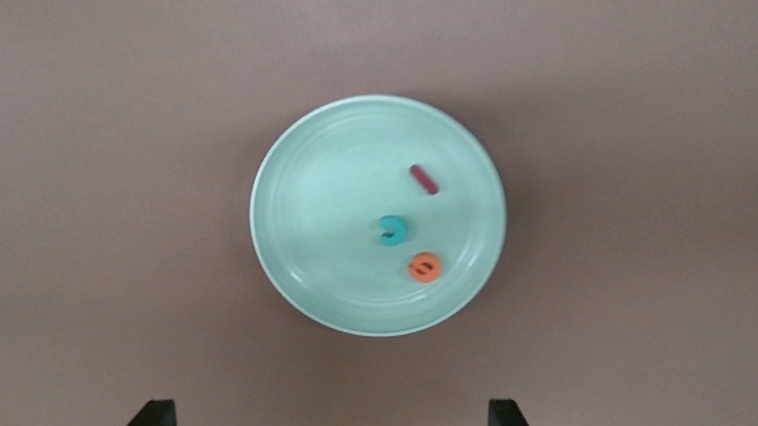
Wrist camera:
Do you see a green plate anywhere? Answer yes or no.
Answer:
yes
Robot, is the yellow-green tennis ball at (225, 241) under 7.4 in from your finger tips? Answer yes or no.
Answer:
No yellow-green tennis ball in view, so I can't say.
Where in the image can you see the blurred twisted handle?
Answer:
I don't see the blurred twisted handle anywhere in the frame.
